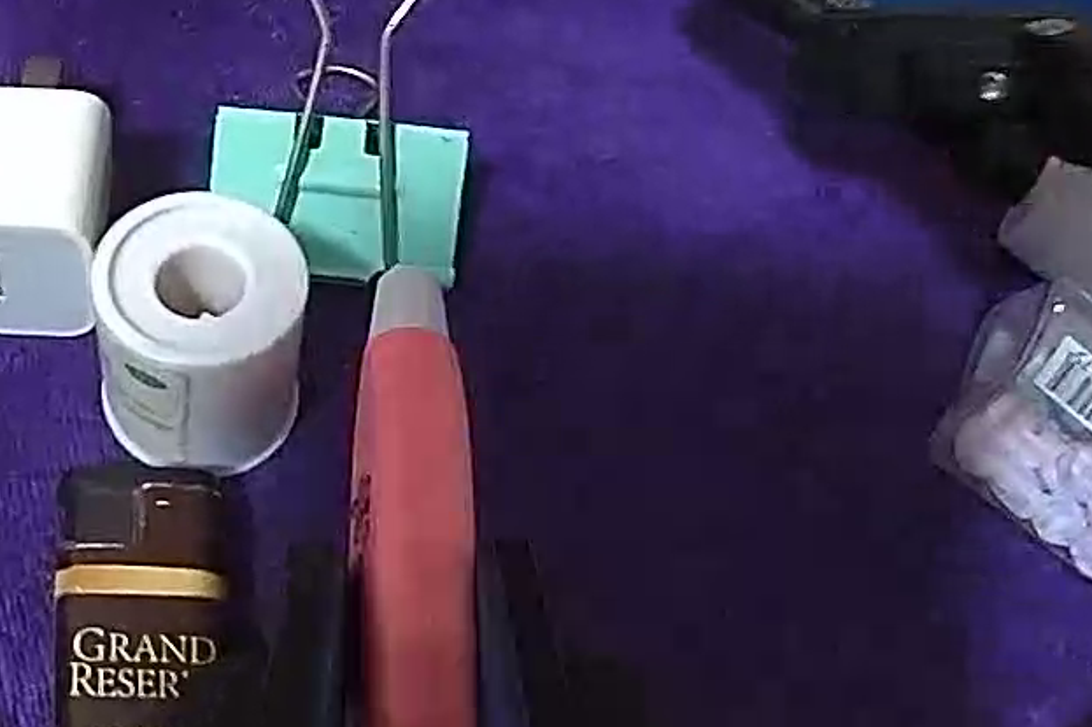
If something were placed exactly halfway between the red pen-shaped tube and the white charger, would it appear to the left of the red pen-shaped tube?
Yes
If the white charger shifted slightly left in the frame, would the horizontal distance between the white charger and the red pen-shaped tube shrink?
No
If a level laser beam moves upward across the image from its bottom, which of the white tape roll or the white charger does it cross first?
The white tape roll
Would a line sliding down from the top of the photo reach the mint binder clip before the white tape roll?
Yes
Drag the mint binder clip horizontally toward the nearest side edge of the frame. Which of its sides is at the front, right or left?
Left
